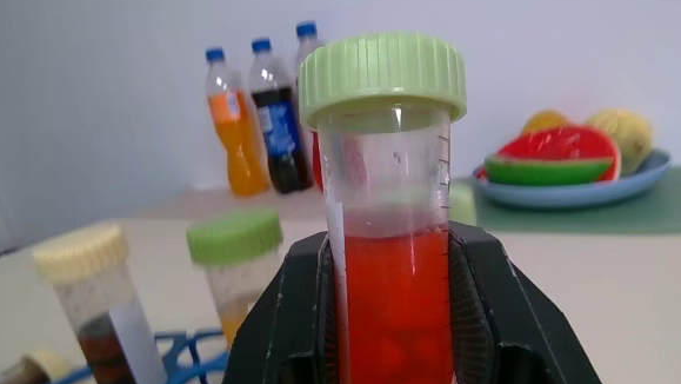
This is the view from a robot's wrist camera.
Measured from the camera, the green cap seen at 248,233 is 16.6 cm away.
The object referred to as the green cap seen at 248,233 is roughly 3.4 cm long.
